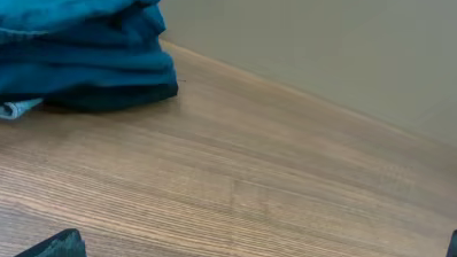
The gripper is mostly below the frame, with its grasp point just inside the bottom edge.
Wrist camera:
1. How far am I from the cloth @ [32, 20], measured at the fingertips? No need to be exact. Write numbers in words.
Twenty-eight centimetres
